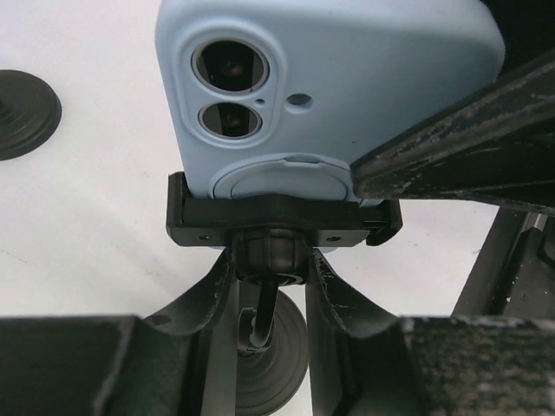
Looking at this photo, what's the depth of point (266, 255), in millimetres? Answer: 124
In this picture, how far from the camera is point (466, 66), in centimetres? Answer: 7.4
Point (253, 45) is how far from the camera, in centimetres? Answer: 7.0
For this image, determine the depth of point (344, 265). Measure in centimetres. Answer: 33.8
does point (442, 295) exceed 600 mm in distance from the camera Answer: No
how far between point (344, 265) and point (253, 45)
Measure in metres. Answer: 0.291
